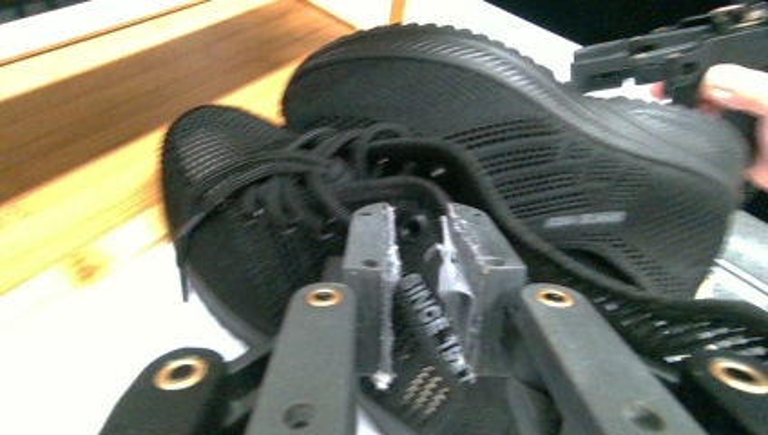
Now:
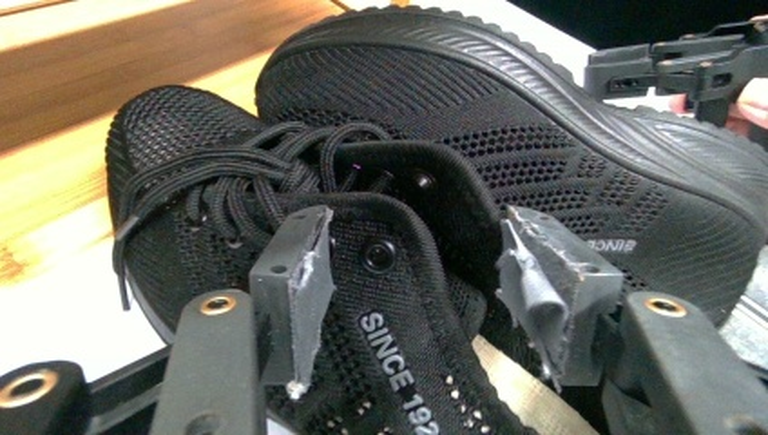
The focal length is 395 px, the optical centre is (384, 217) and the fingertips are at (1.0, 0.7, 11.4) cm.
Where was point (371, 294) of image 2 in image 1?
[408, 259]
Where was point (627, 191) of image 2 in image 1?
[614, 168]
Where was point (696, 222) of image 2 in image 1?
[675, 191]
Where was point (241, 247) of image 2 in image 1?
[297, 231]
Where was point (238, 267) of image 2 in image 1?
[294, 248]
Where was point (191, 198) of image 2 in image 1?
[247, 195]
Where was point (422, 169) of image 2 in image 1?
[438, 160]
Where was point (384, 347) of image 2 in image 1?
[421, 300]
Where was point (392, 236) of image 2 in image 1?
[423, 210]
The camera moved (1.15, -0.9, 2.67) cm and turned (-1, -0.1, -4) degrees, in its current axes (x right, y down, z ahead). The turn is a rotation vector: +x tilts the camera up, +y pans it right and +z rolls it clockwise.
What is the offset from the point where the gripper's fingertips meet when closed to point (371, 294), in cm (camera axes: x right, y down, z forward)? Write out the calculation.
In image 1: (408, 259)
Lens distortion: small
Without the rotation = (408, 259) rotated by (1, 0.1, 4) degrees = (406, 254)
Disparity in y = 254 - 294 = -40 px
Pixels from centre = 254 - 217 = 37 px
Depth = (focal length * move down - pixels from centre * move ahead) / disparity = (395 * (-0.9) - 37 * 2.67) / (-40) = (-355.5 - 98.79) / (-40) = -454.29 / (-40) = 11.4 cm
Right of the camera = (x - centre x) * depth / focal length = (371 - 384) * 11.4 / 395 = -0.4 cm
Down from the camera = (y - centre y) * depth / focal length = (294 - 217) * 11.4 / 395 = 2.2 cm
Offset = (right, down, depth) - fingertips = (-0.4, 2.2, 11.4) - (1.0, 0.7, 11.4) = (-1.4, 1.5, 0.0) cm
If I closed now, would that point be between the fingertips? maybe
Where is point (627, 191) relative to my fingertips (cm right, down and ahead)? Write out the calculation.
In image 1: (614, 168)
Lens distortion: small
Without the rotation = (614, 168) rotated by (1, 0.1, 4) degrees = (618, 177)
Disparity in y = 177 - 191 = -14 px
Pixels from centre = 177 - 217 = -40 px
Depth = (focal length * move down - pixels from centre * move ahead) / disparity = (395 * (-0.9) - (-40) * 2.67) / (-14) = (-355.5 - (-106.8)) / (-14) = -248.7 / (-14) = 17.8 cm
Right of the camera ~ 11.1 cm
Down from the camera ~ -1.2 cm
Offset = (right, down, depth) - fingertips = (11.1, -1.2, 17.8) - (1.0, 0.7, 11.4) = (10.1, -1.9, 6.4) cm
If I closed now, would that point be between the fingertips? no
